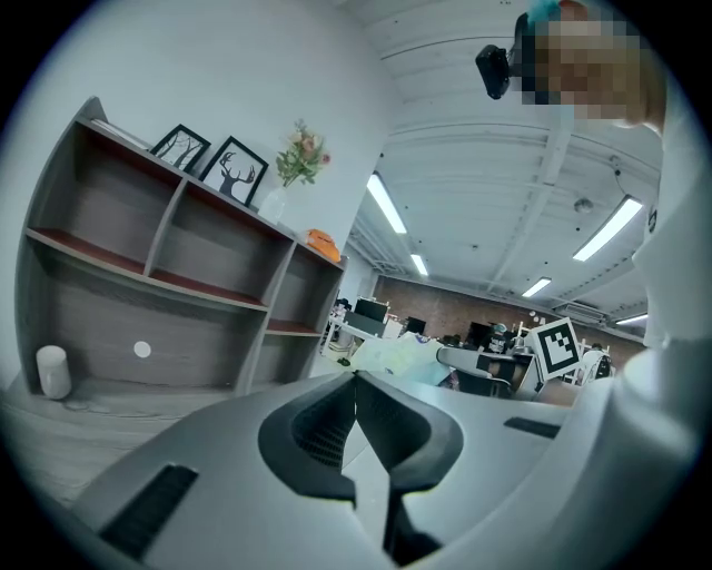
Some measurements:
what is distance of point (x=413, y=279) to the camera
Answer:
About 5.17m.
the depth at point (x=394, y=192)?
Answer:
About 2.36m.
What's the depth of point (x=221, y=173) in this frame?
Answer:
About 0.33m.
